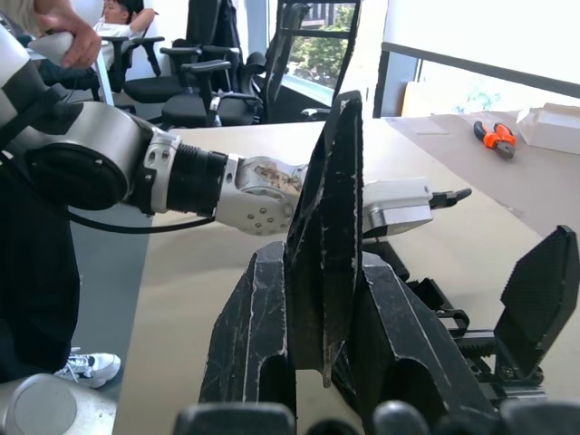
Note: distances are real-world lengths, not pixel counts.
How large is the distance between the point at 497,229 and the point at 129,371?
0.374 meters

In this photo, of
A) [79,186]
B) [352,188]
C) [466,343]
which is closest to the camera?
[352,188]

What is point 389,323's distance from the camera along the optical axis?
63 mm

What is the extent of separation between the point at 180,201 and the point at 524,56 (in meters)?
1.013

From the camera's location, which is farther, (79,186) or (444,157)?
(444,157)

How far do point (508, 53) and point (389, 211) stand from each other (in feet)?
3.252

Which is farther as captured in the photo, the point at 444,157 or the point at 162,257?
the point at 444,157

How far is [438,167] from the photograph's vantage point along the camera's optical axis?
52.5 centimetres

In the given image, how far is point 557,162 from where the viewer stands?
55.6cm

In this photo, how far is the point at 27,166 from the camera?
9.52 inches

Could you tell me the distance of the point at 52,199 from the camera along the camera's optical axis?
0.850 ft

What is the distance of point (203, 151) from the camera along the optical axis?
0.285m

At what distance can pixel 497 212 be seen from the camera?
0.413 meters

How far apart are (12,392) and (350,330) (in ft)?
1.196

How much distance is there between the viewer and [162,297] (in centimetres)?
29.0

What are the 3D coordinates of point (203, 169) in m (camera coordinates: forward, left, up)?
(0.277, 0.069, 0.035)

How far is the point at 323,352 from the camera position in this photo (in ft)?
0.259

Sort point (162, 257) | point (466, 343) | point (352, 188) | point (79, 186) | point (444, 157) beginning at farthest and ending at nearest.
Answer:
point (444, 157) > point (162, 257) > point (79, 186) > point (466, 343) > point (352, 188)

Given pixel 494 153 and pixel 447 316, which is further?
pixel 494 153

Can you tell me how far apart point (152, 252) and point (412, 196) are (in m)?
0.243

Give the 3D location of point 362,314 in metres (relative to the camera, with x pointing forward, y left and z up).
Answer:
(0.072, -0.014, -0.020)

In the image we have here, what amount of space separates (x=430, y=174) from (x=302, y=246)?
477mm

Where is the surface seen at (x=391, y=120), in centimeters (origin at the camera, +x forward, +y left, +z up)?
(71.1, -20.2, 18.5)
